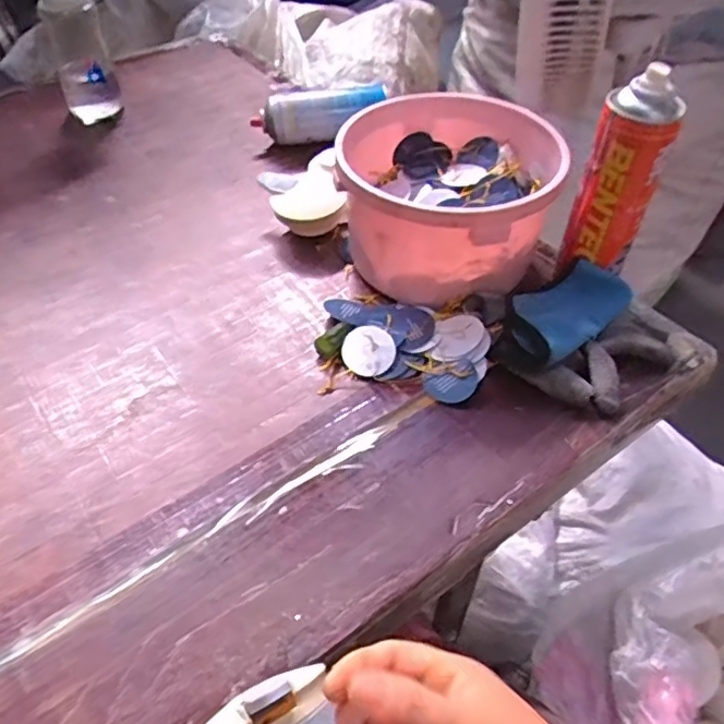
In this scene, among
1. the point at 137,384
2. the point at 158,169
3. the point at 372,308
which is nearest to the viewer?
the point at 137,384

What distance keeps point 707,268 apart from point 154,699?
1378 mm

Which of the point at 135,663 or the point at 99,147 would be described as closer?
the point at 135,663

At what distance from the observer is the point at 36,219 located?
30.20 inches

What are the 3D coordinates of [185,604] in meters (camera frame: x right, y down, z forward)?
(-0.125, 0.172, 0.454)

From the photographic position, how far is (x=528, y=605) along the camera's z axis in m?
0.858

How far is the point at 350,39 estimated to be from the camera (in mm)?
1361

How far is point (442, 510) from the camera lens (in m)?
0.511

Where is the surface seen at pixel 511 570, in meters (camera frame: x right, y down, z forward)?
(0.205, 0.285, 0.873)

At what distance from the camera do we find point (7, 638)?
0.439 m

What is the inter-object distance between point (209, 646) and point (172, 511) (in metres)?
0.111

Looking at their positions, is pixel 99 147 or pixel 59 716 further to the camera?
pixel 99 147

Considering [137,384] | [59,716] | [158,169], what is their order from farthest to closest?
[158,169] → [137,384] → [59,716]

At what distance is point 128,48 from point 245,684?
1555mm

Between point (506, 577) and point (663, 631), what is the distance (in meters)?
0.344

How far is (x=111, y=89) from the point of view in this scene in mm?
908

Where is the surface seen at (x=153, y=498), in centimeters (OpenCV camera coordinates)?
(-16.7, 11.0, 51.2)

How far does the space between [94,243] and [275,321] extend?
0.256 metres

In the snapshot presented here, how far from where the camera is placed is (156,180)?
2.676ft

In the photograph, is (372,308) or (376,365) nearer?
(376,365)

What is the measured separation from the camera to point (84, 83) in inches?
34.42

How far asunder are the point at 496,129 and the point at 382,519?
0.433 meters

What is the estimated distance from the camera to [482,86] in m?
1.310
